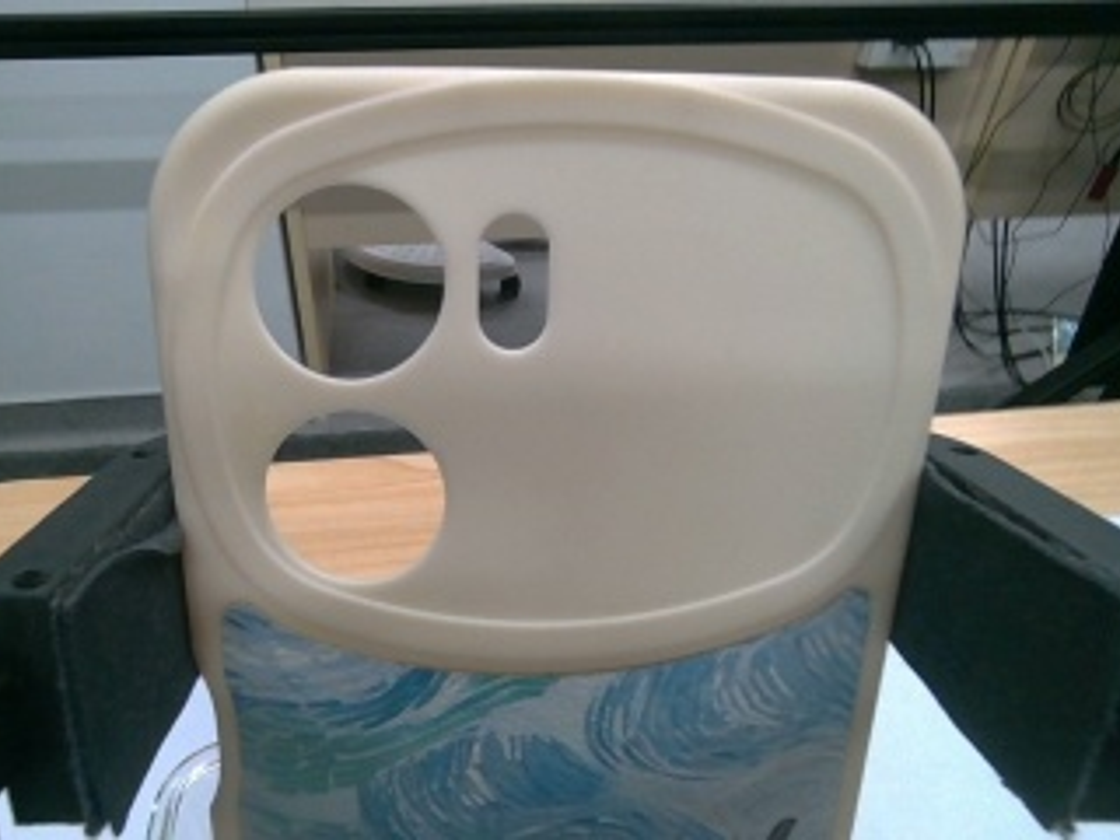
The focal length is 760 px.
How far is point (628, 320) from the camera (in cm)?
7.2
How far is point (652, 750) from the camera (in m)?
0.084
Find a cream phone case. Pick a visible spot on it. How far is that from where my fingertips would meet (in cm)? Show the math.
Where the fingertips would meet: at (528, 469), depth ≈ 11.4 cm
Cream phone case: at (561, 456), depth ≈ 7.6 cm
Ahead = object depth - fingertip depth = 7.6 - 11.4 = -3.8 cm
Right of the fingertips ≈ 0.0 cm
Down from the fingertips ≈ -0.4 cm
Distance = √(ahead² + right² + down²) = √((-3.8)² + 0.0² + (-0.4)²) = 3.8 cm
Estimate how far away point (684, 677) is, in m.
0.082
